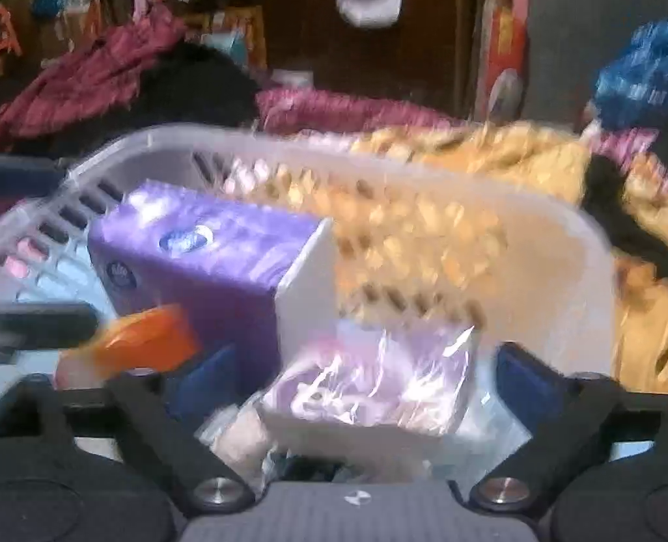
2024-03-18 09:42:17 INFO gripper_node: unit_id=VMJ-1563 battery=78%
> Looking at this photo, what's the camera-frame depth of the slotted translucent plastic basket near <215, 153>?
28.6 centimeters.
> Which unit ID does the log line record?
The log line records the unit ID VMJ-1563.
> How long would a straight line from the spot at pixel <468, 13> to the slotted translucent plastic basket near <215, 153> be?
221.5 centimeters.
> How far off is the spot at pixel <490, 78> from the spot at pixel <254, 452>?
240.7 centimeters.
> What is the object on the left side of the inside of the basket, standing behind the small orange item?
A purple box with a white end
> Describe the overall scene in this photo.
A dark gripper is positioned over a pale, slotted plastic basket that holds a purple box, a shiny plastic-wrapped package and a blurry orange item. Behind the basket are heaps of cloth in yellow, black and dark pink. The background looks like a cluttered indoor room.
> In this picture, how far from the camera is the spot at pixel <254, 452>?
16.9 centimeters.
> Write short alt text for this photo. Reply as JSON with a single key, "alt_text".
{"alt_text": "A gripper reaches into a translucent plastic basket holding packaged items, with colourful fabric piled behind it."}
